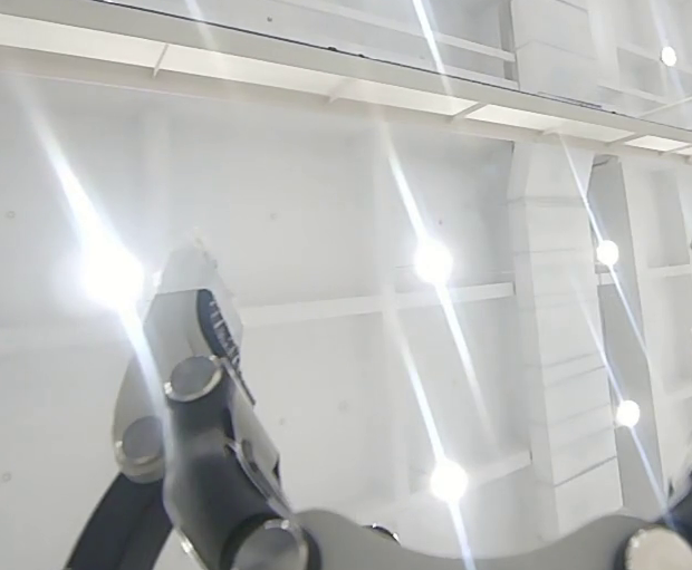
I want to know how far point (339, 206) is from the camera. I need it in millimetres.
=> 3630 millimetres
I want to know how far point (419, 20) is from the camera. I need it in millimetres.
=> 3960 millimetres
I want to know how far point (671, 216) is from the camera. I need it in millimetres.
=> 4834 millimetres
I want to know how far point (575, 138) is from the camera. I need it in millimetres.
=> 4184 millimetres
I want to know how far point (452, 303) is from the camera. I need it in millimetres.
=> 3930 millimetres
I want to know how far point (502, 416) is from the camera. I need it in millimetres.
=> 4053 millimetres
